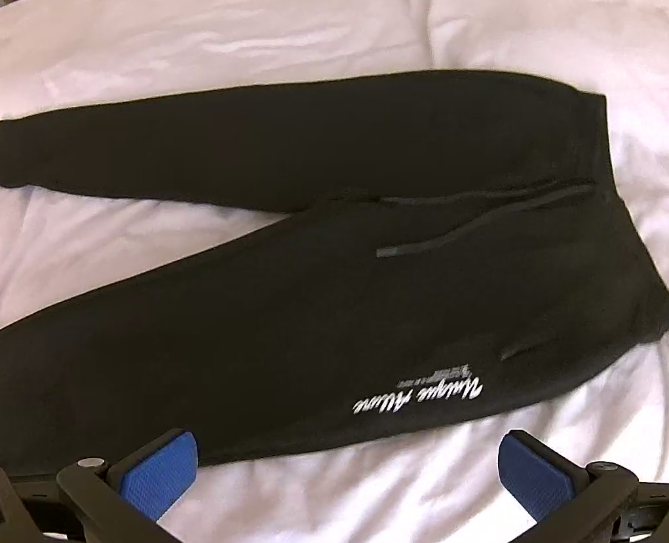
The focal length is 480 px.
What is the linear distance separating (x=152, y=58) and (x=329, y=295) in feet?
1.857

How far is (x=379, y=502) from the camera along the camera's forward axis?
350 mm

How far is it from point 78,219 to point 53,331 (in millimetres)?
177

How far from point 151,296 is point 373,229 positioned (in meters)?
0.230

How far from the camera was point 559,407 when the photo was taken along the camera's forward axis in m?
0.378

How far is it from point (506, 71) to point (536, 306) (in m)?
0.340

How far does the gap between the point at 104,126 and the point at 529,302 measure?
60.6cm

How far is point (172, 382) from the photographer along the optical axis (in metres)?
0.409

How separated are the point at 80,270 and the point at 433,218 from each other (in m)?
0.393

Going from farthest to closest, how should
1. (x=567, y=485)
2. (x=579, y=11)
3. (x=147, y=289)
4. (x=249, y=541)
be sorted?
(x=579, y=11), (x=147, y=289), (x=249, y=541), (x=567, y=485)

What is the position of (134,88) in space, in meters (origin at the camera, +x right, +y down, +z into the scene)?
(-0.312, -0.293, 0.689)

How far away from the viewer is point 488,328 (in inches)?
16.25

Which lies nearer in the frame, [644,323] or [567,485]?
[567,485]

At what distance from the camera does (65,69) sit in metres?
0.708

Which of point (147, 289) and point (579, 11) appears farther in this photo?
point (579, 11)

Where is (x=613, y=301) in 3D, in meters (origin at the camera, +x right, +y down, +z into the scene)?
(0.266, 0.023, 0.414)

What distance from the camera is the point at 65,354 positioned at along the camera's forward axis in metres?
0.431

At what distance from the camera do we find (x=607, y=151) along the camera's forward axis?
0.526 metres

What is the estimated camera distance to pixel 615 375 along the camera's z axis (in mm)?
388

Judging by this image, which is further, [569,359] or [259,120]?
[259,120]

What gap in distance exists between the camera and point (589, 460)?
351 mm

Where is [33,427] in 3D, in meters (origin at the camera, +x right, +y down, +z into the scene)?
(-0.294, 0.143, 0.393)

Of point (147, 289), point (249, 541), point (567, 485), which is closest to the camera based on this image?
point (567, 485)
